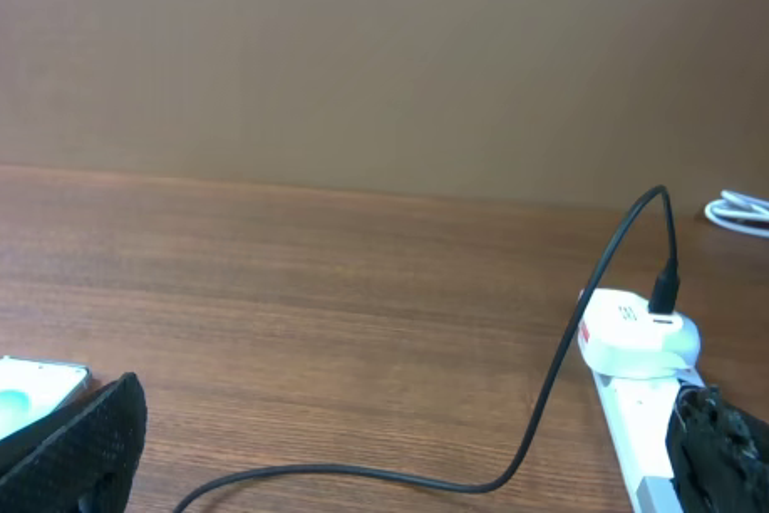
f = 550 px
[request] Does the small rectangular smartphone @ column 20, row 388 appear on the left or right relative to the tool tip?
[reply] Left.
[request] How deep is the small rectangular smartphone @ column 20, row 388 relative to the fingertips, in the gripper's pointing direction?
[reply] 0.179 metres.
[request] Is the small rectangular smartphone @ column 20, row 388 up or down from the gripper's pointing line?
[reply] Down.
